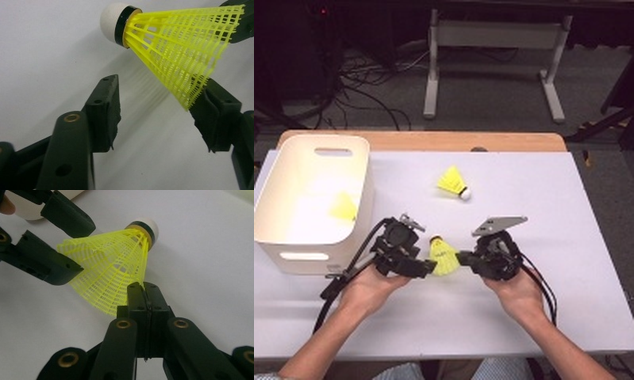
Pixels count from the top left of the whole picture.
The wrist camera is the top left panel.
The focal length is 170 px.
Measured point to point, the spot at (228, 108) and the shuttlecock at (173, 47) are 3.8cm apart.
In this image, the depth of the shuttlecock at (173, 47) is roughly 8.4cm.
Seen from the camera, the spot at (125, 69) lies at a depth of 15.6cm.
Of the spot at (211, 40) and the spot at (3, 124), the more remote from the camera is the spot at (3, 124).
The spot at (228, 108) lies at roughly 6.9cm from the camera.
